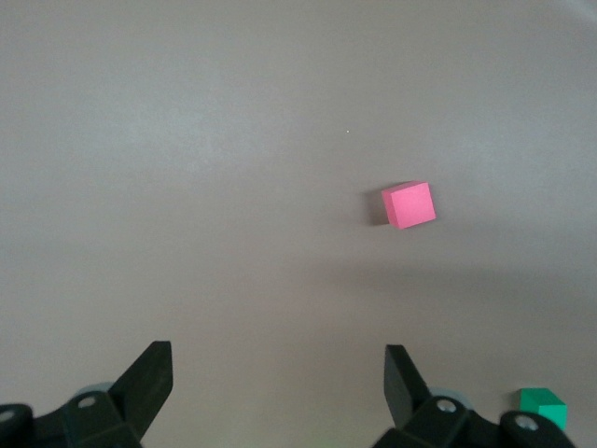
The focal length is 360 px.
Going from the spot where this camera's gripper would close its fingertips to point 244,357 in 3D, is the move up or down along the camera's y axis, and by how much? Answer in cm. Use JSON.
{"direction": "down", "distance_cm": 17.3}

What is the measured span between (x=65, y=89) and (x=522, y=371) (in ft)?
3.083

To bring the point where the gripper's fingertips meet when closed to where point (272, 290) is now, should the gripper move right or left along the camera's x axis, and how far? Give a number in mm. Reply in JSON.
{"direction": "left", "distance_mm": 40}

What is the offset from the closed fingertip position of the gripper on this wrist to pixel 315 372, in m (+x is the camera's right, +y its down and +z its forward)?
(0.037, 0.205, 0.500)

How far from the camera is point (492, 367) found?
2.189 feet

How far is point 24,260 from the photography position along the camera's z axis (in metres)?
0.626

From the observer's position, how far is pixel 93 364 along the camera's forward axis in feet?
2.159

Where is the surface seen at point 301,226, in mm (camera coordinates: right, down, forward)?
(1, -3, 620)

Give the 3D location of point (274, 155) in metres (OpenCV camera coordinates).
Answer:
(-0.044, -0.120, 0.600)

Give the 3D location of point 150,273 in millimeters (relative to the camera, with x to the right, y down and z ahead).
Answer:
(-264, 79, 631)

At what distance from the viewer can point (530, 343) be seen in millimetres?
661

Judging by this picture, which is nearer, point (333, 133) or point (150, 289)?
point (333, 133)

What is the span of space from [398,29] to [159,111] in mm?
407

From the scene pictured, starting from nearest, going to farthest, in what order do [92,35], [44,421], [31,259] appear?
[44,421] < [92,35] < [31,259]

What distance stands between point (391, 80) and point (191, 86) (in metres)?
0.323

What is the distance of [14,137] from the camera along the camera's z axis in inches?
23.28

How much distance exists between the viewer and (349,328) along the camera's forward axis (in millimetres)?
651

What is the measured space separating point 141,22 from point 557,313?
2.845 feet

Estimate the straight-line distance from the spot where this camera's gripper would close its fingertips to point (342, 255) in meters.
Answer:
0.472

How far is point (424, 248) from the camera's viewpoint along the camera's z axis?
629 millimetres

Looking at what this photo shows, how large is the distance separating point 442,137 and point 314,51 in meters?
0.251

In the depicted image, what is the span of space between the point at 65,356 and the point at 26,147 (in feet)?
1.228

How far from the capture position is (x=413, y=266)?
0.634 metres

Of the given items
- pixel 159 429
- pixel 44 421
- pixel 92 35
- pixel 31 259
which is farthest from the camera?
pixel 159 429

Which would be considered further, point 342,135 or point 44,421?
point 342,135

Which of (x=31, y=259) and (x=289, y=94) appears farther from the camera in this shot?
(x=31, y=259)

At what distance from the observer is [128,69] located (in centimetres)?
57.6
